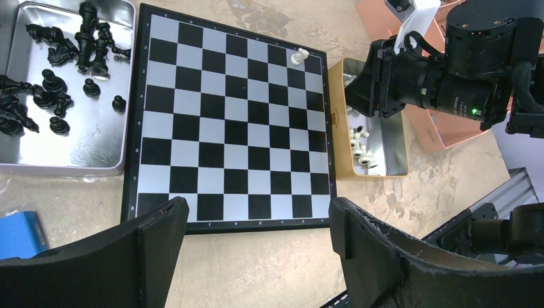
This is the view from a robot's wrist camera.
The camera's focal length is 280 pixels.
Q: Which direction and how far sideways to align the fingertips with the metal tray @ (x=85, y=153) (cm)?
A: left 19.7 centimetres
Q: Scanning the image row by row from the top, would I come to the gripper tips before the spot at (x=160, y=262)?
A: yes
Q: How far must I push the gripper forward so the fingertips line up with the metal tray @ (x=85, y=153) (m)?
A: 0.120 metres
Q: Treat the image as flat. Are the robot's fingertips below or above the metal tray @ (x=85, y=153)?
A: below
